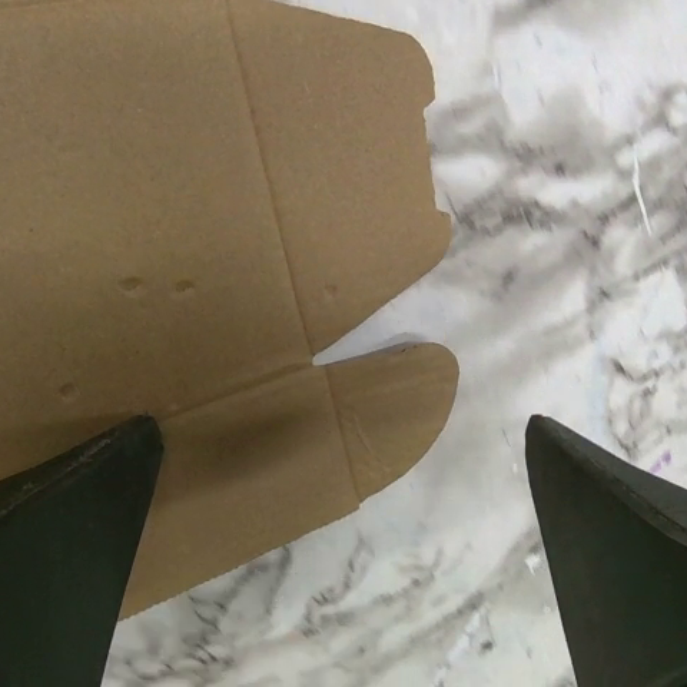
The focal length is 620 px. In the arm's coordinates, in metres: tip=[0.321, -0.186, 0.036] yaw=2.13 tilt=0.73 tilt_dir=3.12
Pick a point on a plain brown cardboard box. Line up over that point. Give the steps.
Plain brown cardboard box: at (96, 208)
Where the gripper would land: (305, 399)
Error right in the image ≈ -0.047 m
Error up in the image ≈ 0.052 m
Image right, in the arm's axes = (cos(yaw), sin(yaw)) = (cos(2.13), sin(2.13)) = (-0.531, 0.848)
Image up, in the arm's axes = (-sin(yaw), cos(yaw)) = (-0.848, -0.531)
Move = error right × image right + error up × image up = -0.047 × (-0.531, 0.848) + 0.052 × (-0.848, -0.531) = (-0.019, -0.067) m
Target = tip + move = (0.321, -0.186) + (-0.019, -0.067) = (0.302, -0.253) m
Distance to move = √((-0.019)² + (-0.067)²) = 0.070 m
Lined up before moving (within 0.02 m)? 0.070 ≥ 0.02, so no
